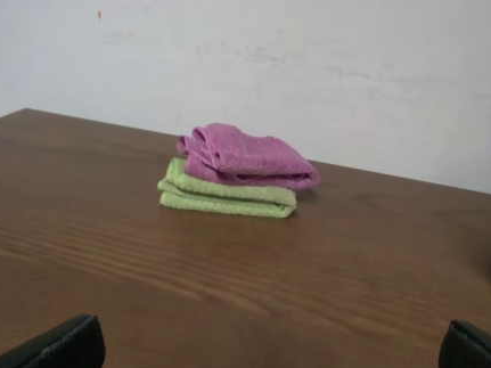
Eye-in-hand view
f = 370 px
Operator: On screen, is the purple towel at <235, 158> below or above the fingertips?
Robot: Above.
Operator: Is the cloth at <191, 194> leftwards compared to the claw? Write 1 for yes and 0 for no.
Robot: 1
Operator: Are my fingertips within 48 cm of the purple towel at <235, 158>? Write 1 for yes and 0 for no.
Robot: 1
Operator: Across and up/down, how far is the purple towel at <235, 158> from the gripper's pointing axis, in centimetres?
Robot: 3.9 cm left; 6.5 cm down.
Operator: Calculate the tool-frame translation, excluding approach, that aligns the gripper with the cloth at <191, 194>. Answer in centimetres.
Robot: 9.2 cm left; 10.8 cm down.
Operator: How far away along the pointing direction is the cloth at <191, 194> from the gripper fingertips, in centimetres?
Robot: ~32.8 cm.
